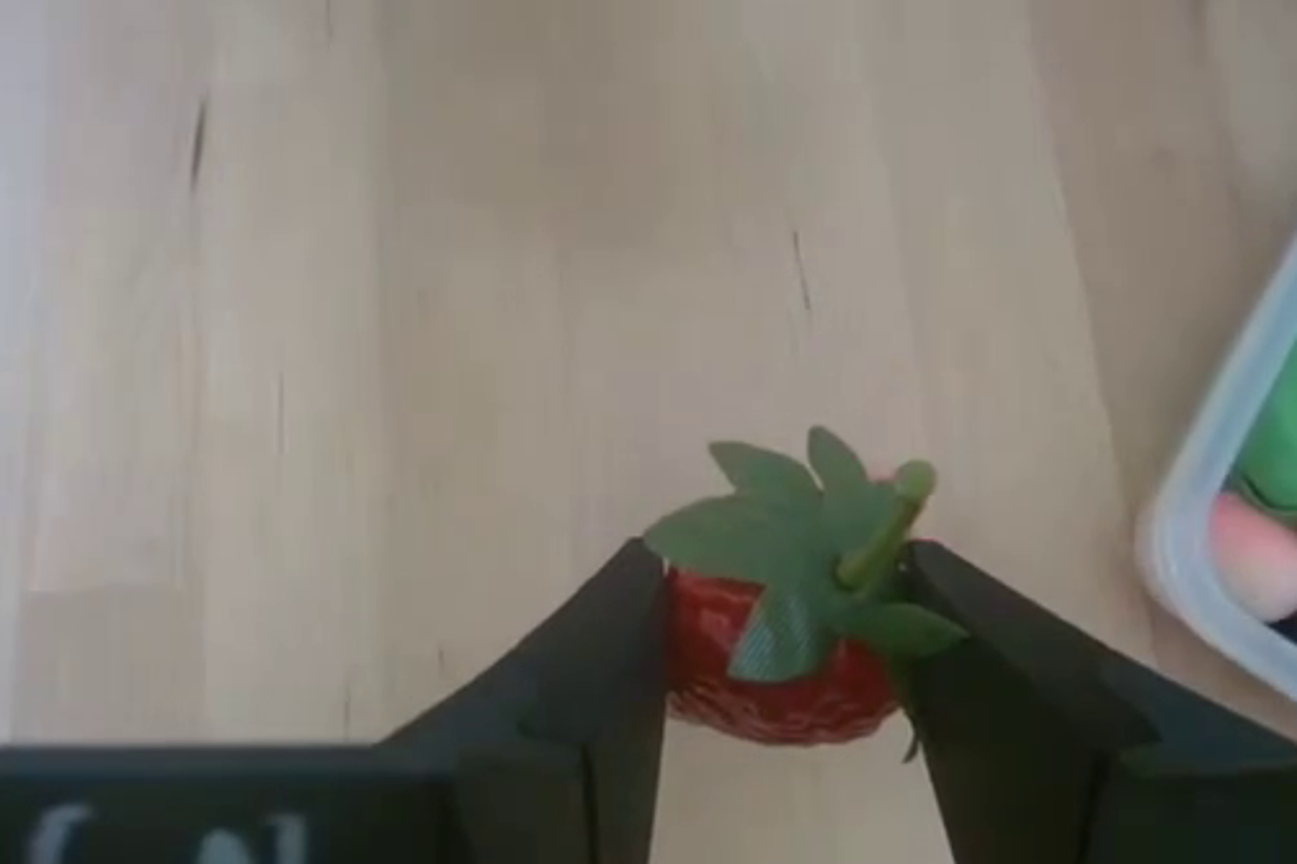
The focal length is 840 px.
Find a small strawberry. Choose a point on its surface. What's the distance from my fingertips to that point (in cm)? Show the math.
Where the fingertips would meet: at (779, 605), depth ~ 10.9 cm
Small strawberry: at (795, 633), depth ~ 9.3 cm
Forward = object depth - fingertip depth = 9.3 - 10.9 = -1.6 cm
Right of the fingertips ~ 0.0 cm
Down from the fingertips ~ 0.0 cm
Straight-line distance = sqrt(forward**2 + right**2 + down**2) = sqrt((-1.6)**2 + 0.0**2 + 0.0**2) = 1.6 cm
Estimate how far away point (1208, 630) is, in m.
0.161
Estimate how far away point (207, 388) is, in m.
0.224
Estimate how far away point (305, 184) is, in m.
0.236
